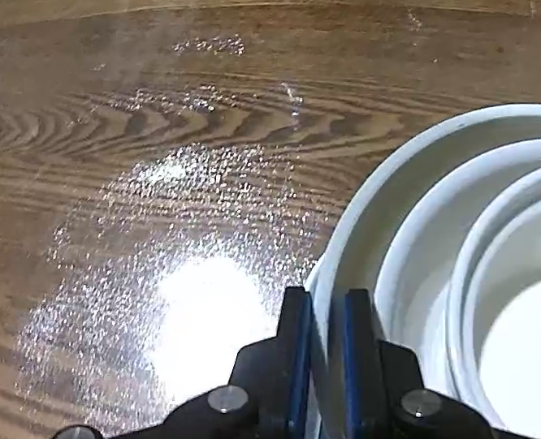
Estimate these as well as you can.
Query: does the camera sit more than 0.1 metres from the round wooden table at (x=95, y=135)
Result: Yes.
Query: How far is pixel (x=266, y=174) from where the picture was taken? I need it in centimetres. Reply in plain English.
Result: From the viewpoint of this photo, pixel (x=266, y=174) is 22.0 centimetres away.
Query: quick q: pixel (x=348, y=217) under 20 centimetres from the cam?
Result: Yes.
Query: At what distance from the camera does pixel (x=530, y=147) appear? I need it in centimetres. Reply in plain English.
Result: From where the picture was taken, pixel (x=530, y=147) is about 12.0 centimetres away.
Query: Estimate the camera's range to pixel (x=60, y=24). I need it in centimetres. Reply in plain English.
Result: Relative to the camera, pixel (x=60, y=24) sits at a depth of 28.4 centimetres.
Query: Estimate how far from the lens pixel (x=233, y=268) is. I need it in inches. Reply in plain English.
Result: Pixel (x=233, y=268) sits 8.0 inches from the camera.
